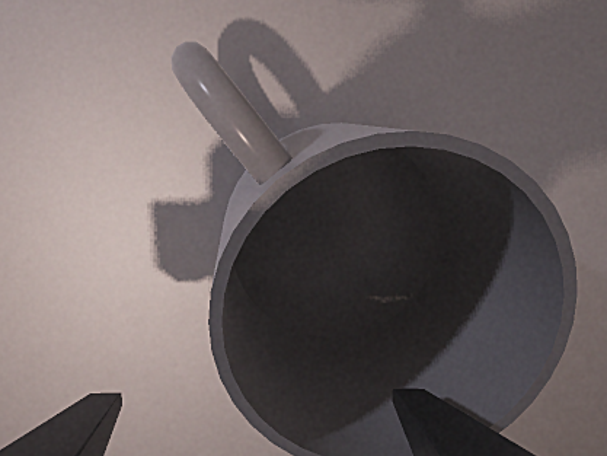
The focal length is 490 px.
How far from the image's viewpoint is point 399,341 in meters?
0.174

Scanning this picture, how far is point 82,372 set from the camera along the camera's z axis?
0.609 ft

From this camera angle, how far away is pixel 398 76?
17.5 cm

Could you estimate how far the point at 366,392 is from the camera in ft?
0.497

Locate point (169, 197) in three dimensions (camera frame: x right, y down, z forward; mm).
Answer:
(-49, -11, 175)

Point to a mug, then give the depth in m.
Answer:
[376,278], 0.187 m

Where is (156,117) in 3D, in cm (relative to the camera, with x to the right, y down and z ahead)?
(-5.1, -3.8, 16.8)

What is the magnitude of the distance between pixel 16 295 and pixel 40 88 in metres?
0.076

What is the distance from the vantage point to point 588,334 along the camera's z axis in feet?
0.680

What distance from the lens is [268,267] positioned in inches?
7.11

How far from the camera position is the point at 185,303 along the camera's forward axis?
7.26 inches

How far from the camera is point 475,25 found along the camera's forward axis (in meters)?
0.174
